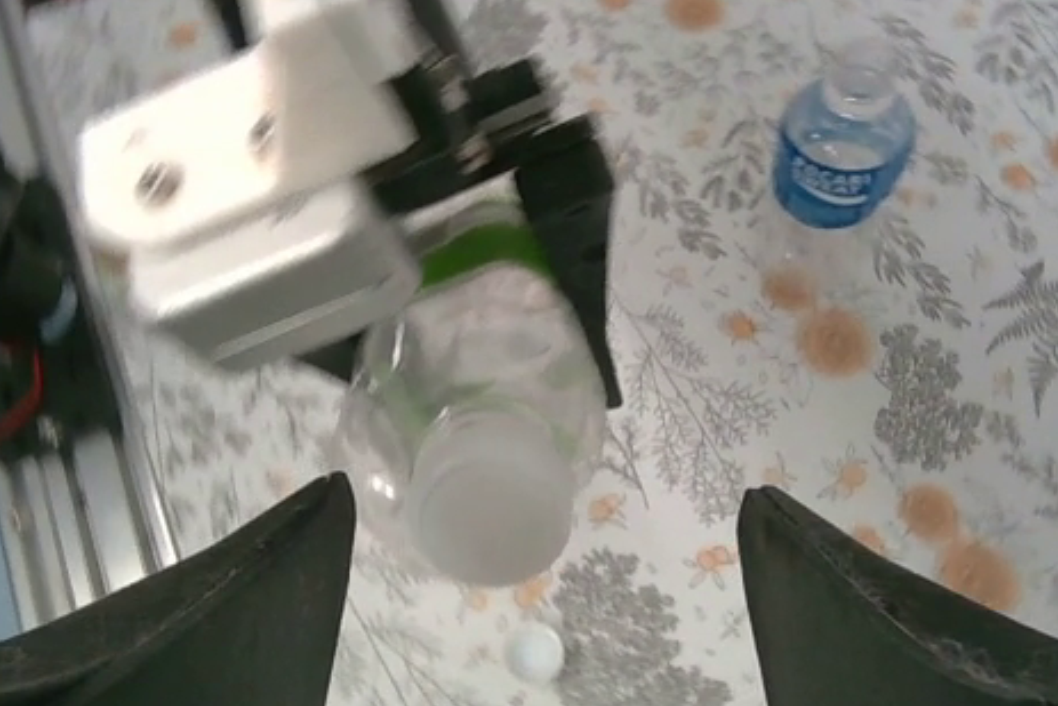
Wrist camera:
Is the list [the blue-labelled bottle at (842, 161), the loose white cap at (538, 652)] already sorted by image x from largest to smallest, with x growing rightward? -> yes
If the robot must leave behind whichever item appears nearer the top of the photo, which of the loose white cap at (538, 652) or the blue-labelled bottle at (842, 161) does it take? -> the loose white cap
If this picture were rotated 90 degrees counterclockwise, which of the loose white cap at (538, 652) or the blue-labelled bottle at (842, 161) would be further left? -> the blue-labelled bottle
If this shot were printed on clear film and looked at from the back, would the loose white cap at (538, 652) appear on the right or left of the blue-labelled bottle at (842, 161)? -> right
